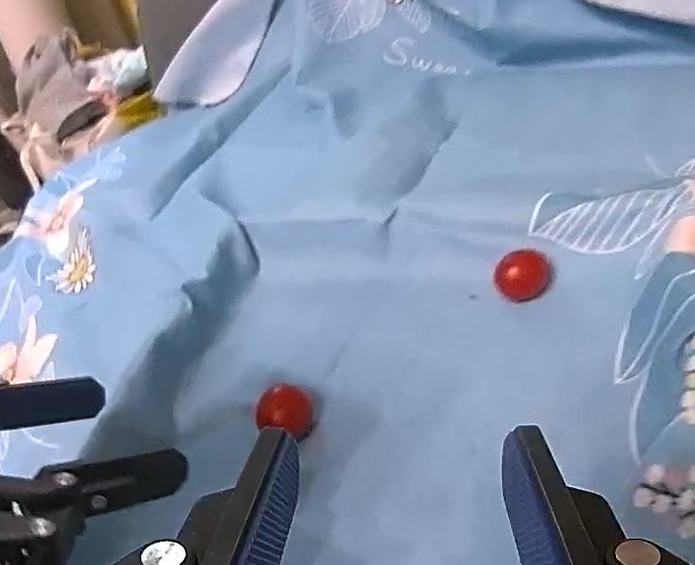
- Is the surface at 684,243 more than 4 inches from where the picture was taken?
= yes
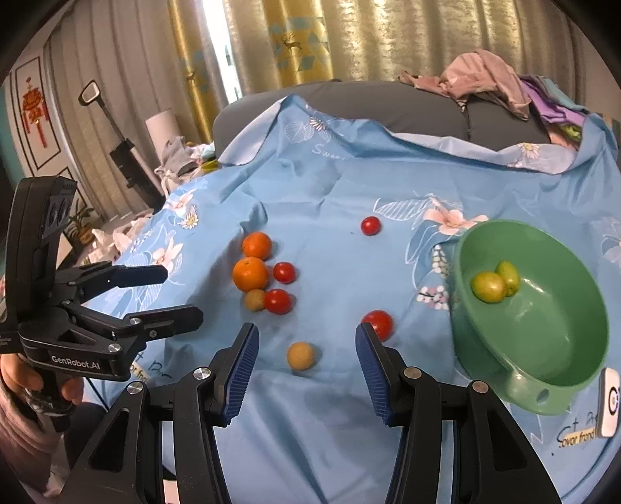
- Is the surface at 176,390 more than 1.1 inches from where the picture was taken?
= yes
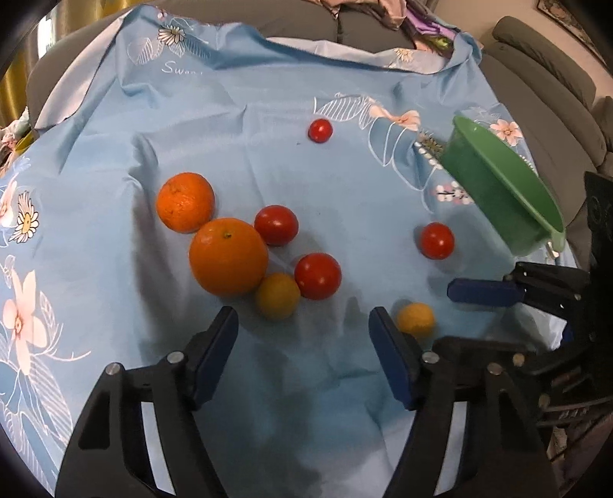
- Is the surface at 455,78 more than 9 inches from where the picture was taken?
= yes
